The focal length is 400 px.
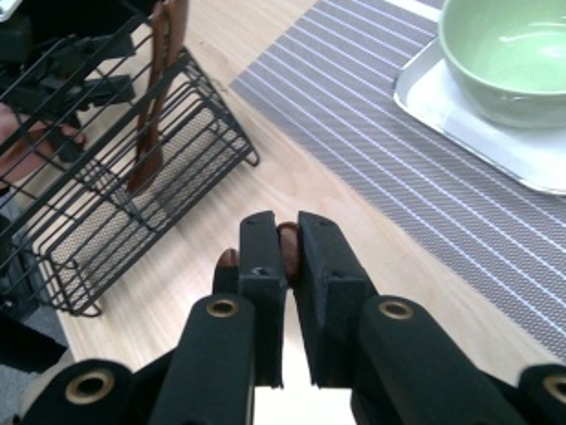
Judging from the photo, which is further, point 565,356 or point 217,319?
point 565,356

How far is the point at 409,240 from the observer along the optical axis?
0.912 ft

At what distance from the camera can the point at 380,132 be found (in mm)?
319

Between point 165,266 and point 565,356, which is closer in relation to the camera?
point 565,356

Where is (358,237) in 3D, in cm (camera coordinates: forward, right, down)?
(29.1, 5.3, 1.8)

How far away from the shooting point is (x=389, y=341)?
0.209ft

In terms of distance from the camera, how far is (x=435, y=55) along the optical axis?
32.2 centimetres

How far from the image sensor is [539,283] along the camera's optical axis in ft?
0.800

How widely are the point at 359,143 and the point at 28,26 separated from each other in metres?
0.306

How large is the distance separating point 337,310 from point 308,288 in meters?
0.014

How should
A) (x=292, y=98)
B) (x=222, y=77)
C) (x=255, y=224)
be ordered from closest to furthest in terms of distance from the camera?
(x=255, y=224)
(x=292, y=98)
(x=222, y=77)

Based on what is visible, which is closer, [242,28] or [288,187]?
[288,187]

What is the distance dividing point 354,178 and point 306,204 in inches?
1.61

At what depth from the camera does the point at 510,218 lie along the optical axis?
263 mm

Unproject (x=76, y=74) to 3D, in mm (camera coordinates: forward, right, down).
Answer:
(330, -180, -121)

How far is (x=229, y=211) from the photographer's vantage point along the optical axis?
336mm

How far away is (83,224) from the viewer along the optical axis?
0.386 m

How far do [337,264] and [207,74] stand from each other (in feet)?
1.248

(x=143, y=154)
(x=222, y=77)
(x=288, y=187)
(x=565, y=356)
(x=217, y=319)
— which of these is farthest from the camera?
(x=222, y=77)

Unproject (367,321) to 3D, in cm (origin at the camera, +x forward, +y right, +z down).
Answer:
(7.0, 1.4, 1.9)

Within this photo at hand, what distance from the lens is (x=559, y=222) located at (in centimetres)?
25.3

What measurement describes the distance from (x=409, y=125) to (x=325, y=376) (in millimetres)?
266

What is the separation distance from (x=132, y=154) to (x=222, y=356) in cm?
38.6
